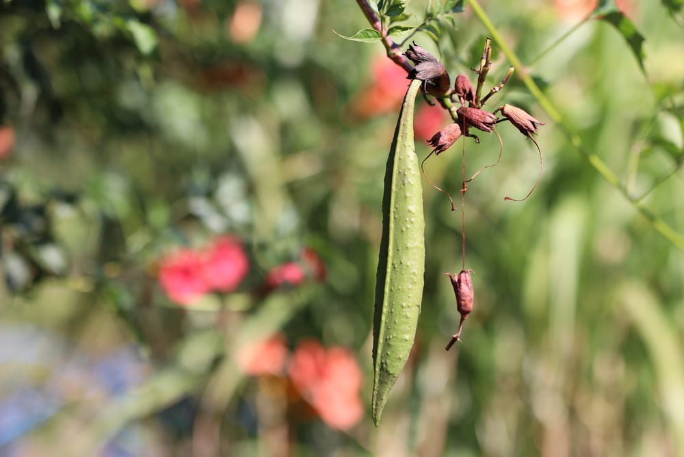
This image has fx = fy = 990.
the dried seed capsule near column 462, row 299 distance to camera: 44 centimetres
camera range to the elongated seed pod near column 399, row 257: 41 centimetres
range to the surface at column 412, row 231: 41 centimetres
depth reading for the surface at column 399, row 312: 41 centimetres
